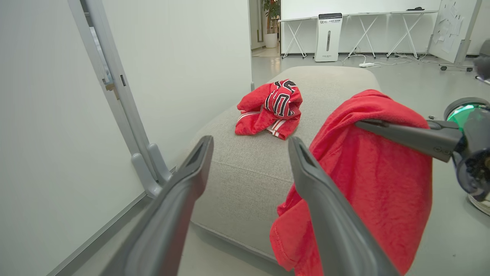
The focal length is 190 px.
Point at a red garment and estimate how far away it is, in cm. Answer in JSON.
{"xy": [269, 104], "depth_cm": 41.1}
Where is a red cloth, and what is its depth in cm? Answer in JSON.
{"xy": [380, 171], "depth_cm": 17.7}
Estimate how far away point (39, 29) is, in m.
0.369
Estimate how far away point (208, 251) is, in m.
0.551
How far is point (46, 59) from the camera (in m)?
0.391
